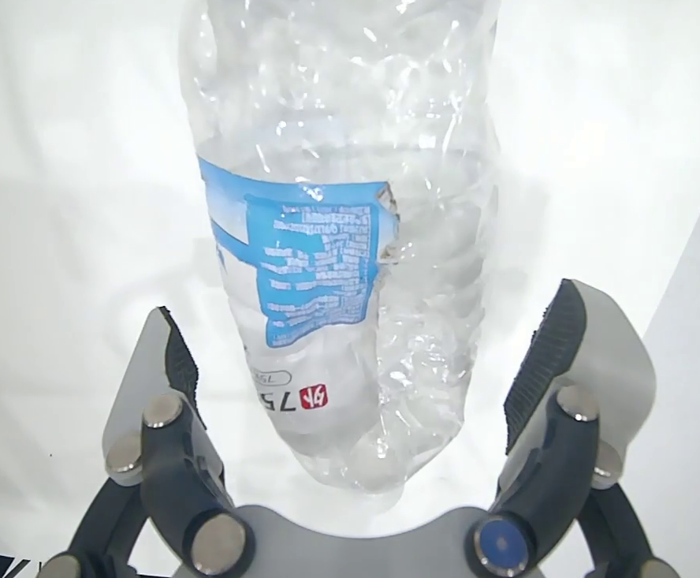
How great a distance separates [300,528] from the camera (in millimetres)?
63

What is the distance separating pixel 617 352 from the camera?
0.077m

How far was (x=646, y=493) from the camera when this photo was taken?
1224mm

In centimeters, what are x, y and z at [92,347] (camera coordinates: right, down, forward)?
(-11.4, 2.7, 17.7)

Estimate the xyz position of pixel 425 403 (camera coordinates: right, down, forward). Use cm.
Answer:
(2.3, 3.6, 11.7)

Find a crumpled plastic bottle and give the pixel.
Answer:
[339,113]

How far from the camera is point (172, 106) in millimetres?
115

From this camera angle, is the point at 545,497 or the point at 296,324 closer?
the point at 545,497

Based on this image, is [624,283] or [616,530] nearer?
[616,530]

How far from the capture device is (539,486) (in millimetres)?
65

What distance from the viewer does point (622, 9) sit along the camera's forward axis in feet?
0.287

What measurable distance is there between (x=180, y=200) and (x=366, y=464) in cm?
10.4

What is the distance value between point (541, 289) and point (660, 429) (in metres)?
1.320

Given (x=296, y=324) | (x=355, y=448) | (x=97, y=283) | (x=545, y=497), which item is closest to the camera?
(x=545, y=497)

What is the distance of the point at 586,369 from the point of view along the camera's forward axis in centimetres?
7.5

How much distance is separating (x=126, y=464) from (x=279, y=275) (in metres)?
0.046

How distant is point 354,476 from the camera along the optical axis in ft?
0.383

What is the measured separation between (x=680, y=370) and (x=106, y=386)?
1.247 meters
